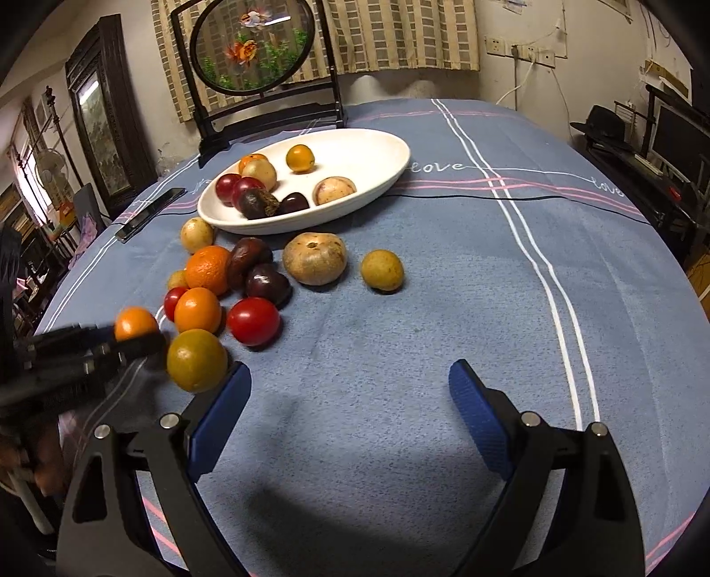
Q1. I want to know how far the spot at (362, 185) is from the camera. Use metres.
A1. 0.277

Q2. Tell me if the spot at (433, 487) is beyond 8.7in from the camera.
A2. no

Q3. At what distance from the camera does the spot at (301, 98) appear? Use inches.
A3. 39.3

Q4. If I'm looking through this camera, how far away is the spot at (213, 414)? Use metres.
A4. 0.072

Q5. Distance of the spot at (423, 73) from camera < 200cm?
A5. yes

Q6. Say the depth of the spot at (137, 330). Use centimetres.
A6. 14.5

